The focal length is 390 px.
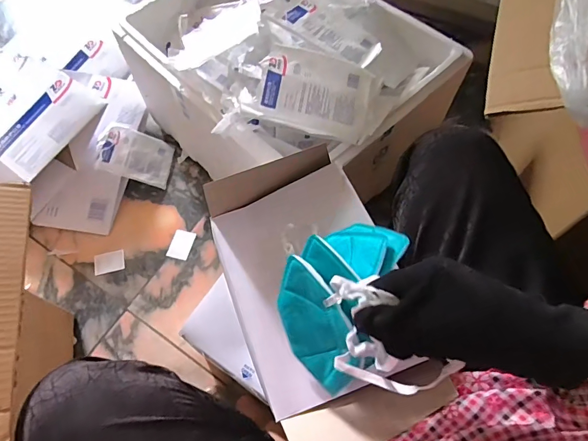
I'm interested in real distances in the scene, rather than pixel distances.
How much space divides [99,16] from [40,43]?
0.201 m

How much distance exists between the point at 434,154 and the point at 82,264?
785 mm

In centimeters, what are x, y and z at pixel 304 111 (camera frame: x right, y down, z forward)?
(1.4, -16.2, 57.7)

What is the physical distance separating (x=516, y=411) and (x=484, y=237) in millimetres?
159

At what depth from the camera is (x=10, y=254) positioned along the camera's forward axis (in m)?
0.391

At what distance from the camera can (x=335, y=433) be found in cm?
38.8

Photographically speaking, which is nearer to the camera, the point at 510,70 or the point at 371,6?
the point at 510,70

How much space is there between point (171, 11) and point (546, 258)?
0.827 metres

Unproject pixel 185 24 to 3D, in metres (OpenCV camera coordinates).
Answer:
(-0.227, -0.409, 0.797)

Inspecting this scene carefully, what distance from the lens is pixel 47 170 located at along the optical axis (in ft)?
2.932

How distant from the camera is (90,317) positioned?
0.805m

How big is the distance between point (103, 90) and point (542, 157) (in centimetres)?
101.3

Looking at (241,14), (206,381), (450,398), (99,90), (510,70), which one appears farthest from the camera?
(99,90)

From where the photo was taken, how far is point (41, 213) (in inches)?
34.88

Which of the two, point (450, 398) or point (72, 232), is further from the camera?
point (72, 232)

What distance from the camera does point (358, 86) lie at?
60.8cm

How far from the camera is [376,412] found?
0.391 meters

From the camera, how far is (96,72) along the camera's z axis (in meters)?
1.044

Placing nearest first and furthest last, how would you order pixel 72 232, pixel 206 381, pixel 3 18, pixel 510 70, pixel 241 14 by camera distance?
1. pixel 510 70
2. pixel 241 14
3. pixel 206 381
4. pixel 72 232
5. pixel 3 18

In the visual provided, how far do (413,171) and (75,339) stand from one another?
2.416 ft

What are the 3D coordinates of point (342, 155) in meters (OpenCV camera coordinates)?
(0.076, -0.103, 0.624)

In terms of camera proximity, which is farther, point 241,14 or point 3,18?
point 3,18

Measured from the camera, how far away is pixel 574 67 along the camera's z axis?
1.255 ft
